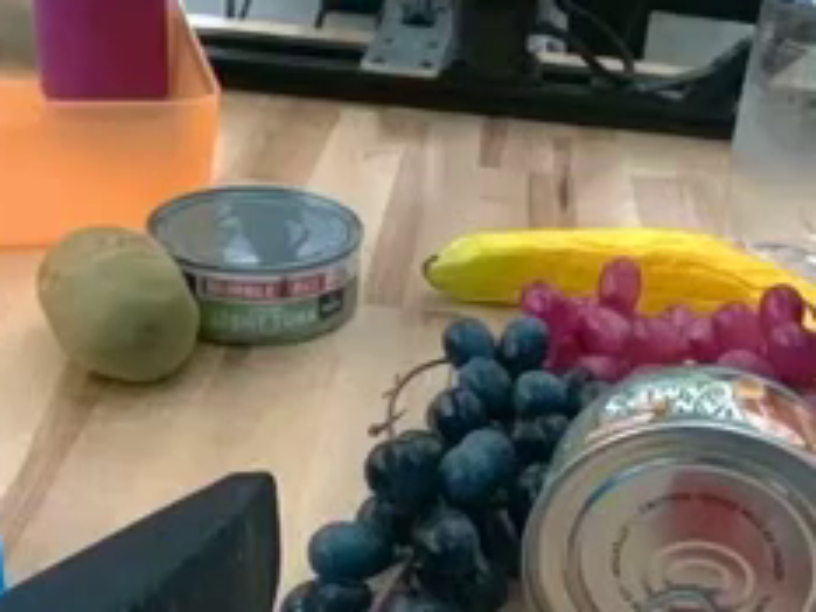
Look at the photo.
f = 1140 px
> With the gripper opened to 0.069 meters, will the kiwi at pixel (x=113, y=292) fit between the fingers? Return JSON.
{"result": true}
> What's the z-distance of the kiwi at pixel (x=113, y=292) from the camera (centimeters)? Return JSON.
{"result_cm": 39.0}
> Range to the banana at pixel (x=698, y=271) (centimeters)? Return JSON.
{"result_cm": 46.6}
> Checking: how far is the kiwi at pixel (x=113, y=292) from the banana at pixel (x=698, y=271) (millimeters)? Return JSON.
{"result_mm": 226}
